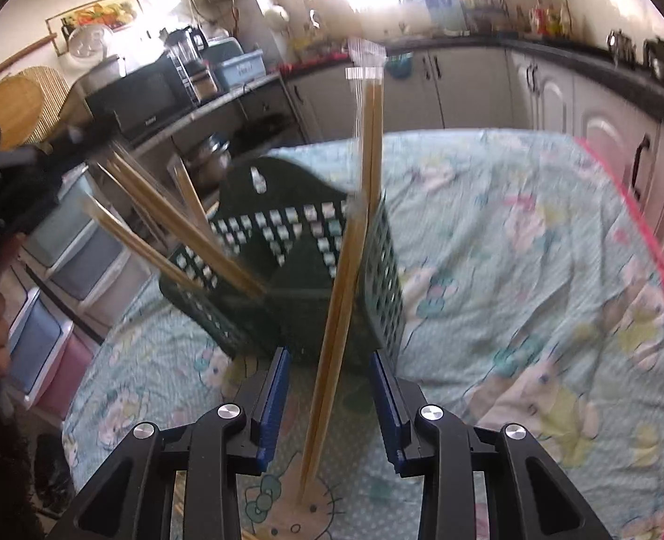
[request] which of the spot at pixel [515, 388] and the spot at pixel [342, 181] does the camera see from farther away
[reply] I'd go with the spot at pixel [342, 181].
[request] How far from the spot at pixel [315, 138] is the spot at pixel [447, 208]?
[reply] 156.7 centimetres
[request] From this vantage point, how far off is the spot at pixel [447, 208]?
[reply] It's 32.9 centimetres away.
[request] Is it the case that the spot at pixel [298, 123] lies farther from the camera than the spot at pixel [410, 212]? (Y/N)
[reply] Y.
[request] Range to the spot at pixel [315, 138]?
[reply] Somewhere near 168.1 centimetres.
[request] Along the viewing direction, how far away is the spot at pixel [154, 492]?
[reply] Approximately 4.2 centimetres.
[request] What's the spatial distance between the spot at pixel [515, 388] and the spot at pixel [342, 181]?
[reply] Straight line: 38.7 centimetres.
